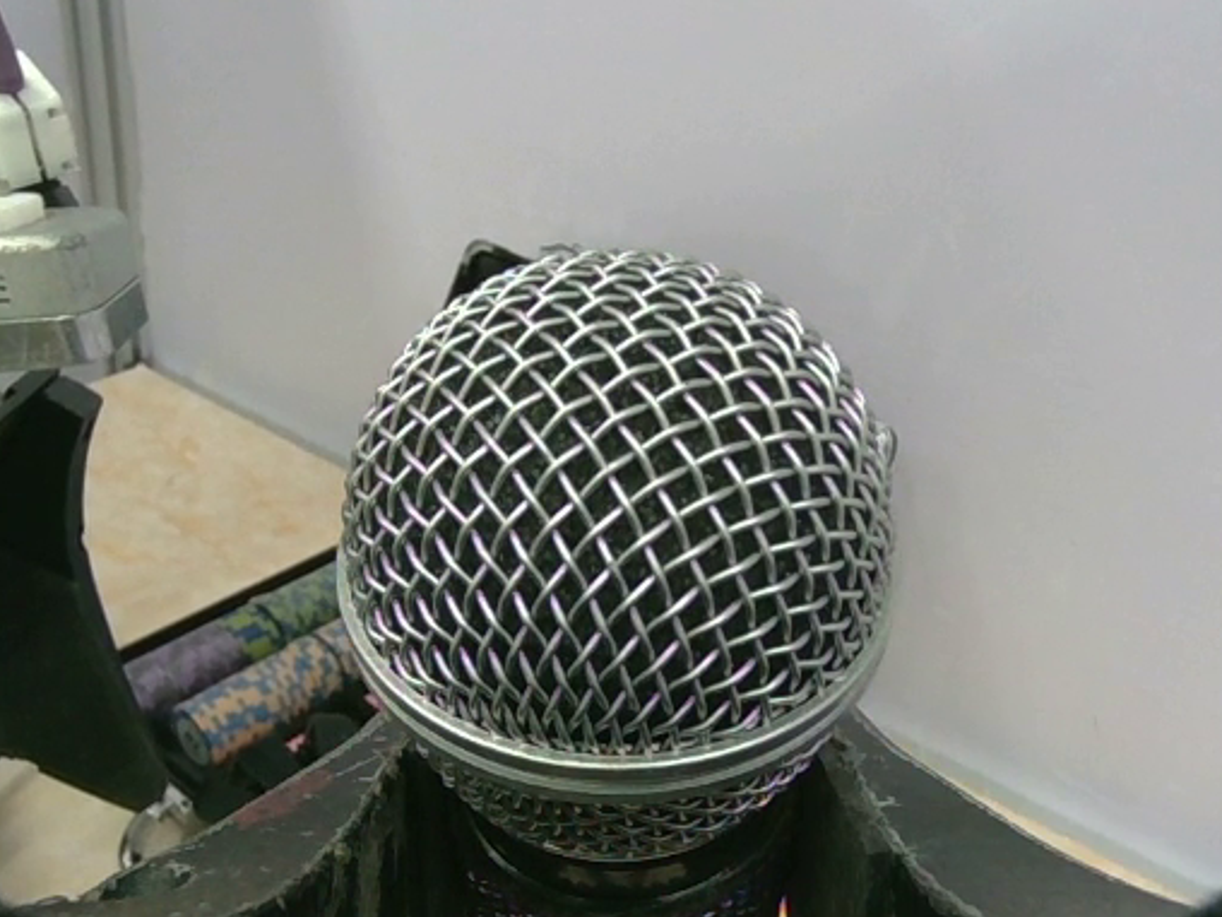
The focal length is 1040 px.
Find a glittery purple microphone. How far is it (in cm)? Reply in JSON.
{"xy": [617, 521], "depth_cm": 8.4}
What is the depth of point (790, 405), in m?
0.090
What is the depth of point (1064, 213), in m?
0.537
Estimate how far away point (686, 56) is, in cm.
59.6
